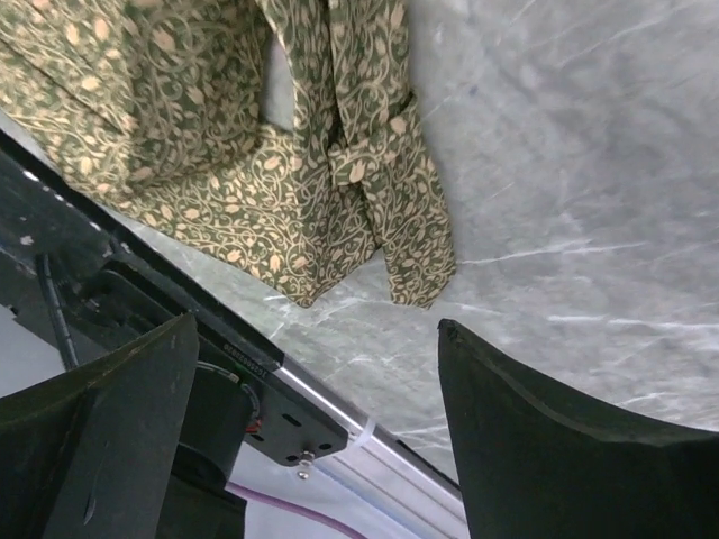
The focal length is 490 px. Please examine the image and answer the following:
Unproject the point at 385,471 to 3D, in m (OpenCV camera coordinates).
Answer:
(0.019, 0.153, 0.372)

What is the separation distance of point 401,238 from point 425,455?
20.8cm

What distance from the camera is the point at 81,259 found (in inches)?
10.41

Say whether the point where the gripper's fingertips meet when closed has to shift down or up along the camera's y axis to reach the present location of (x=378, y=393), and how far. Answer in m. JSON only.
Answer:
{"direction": "down", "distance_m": 0.061}

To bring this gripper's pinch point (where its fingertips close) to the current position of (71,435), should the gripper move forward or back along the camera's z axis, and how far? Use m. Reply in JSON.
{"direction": "back", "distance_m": 0.073}

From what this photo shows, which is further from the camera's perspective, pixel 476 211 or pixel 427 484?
pixel 427 484

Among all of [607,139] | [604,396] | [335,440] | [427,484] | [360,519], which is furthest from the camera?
[360,519]

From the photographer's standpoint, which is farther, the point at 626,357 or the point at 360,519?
the point at 360,519

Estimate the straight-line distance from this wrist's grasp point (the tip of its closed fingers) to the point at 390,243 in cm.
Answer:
6.6

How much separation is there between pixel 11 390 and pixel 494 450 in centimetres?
41.3

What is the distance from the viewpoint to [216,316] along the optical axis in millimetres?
286

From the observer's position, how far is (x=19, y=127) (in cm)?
21.9

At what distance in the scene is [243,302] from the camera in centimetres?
27.5

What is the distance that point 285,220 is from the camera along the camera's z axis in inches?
8.66

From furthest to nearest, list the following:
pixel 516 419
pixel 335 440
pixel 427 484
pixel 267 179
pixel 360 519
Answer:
1. pixel 360 519
2. pixel 427 484
3. pixel 335 440
4. pixel 267 179
5. pixel 516 419

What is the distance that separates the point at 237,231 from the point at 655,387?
24.0 cm

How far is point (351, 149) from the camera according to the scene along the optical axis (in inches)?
7.15

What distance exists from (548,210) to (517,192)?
17 mm

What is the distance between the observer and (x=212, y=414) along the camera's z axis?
27.2cm

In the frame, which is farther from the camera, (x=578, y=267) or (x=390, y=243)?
(x=578, y=267)

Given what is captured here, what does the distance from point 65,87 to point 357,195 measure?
0.128 meters

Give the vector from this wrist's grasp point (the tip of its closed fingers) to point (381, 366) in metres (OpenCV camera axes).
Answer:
(0.027, 0.040, 0.146)

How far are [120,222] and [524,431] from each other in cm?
23.5

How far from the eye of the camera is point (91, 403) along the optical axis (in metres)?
0.082

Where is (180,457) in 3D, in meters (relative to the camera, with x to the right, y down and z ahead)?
(-0.096, 0.100, 0.255)

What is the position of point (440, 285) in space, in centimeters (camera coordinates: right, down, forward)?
(3.9, 0.8, 23.8)

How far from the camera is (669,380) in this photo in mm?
270
